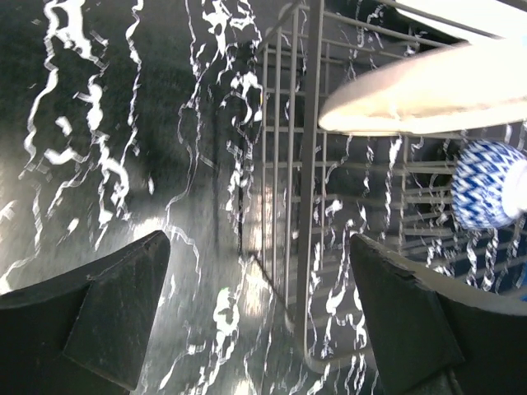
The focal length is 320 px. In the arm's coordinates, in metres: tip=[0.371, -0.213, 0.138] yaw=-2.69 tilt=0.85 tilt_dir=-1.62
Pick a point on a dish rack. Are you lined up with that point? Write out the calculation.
Dish rack: pixel (381, 188)
Where the gripper would land if it went straight down: (186, 203)
Gap right in the image ≈ 0.222 m
Gap up in the image ≈ 0.004 m
Image right, in the arm's axes = (cos(yaw), sin(yaw)) = (cos(-2.69), sin(-2.69)) = (-0.900, -0.436)
Image up, in the arm's axes = (-sin(yaw), cos(yaw)) = (0.436, -0.900)
Move = gap right · image right + gap up · image up = 0.222 · (-0.900, -0.436) + 0.004 · (0.436, -0.900) = (-0.198, -0.100) m
Target = tip + move = (0.371, -0.213) + (-0.198, -0.100) = (0.173, -0.313) m
Distance to move = √((-0.198)² + (-0.100)²) = 0.222 m
Lined up (within 0.02 m)? 0.222 ≥ 0.02, so no
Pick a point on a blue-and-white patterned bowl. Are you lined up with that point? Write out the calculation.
Blue-and-white patterned bowl: pixel (491, 169)
Where the gripper would land if it went straight down: (186, 203)
Gap right in the image ≈ 0.329 m
Gap up in the image ≈ 0.028 m
Image right, in the arm's axes = (cos(yaw), sin(yaw)) = (cos(-2.69), sin(-2.69)) = (-0.900, -0.436)
Image up, in the arm's axes = (-sin(yaw), cos(yaw)) = (0.436, -0.900)
Move = gap right · image right + gap up · image up = 0.329 · (-0.900, -0.436) + 0.028 · (0.436, -0.900) = (-0.284, -0.169) m
Target = tip + move = (0.371, -0.213) + (-0.284, -0.169) = (0.087, -0.382) m
Distance to move = √((-0.284)² + (-0.169)²) = 0.330 m
Lined up (within 0.02 m)? 0.330 ≥ 0.02, so no
